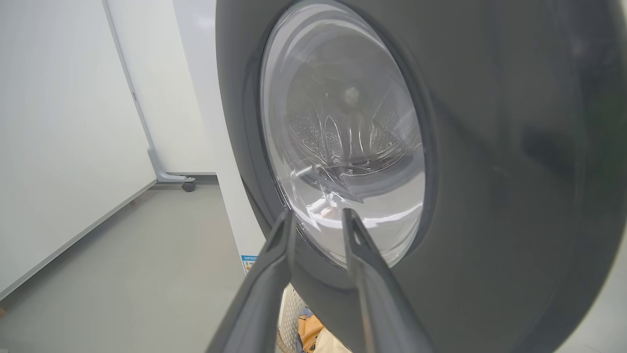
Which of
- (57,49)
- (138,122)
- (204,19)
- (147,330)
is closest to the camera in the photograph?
(204,19)

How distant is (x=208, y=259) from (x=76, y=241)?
1.640 feet

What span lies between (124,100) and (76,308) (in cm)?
80.3

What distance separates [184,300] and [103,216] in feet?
1.882

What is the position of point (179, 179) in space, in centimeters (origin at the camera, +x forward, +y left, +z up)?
(121.6, 68.5, 4.7)

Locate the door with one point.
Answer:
[490,146]

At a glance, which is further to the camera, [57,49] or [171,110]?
[171,110]

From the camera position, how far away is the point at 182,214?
39.85 inches

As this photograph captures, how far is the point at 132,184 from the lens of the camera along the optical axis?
3.418 ft

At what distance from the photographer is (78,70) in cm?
78.9

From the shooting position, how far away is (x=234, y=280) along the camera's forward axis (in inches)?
27.37

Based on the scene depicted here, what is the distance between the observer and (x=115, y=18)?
887mm

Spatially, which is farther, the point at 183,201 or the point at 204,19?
the point at 183,201

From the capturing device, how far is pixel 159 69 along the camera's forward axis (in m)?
0.968

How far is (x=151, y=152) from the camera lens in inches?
44.90

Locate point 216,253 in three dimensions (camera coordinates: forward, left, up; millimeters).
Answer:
(798, 324, -215)

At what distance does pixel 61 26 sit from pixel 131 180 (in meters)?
0.588

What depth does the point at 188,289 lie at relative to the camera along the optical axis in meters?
0.671
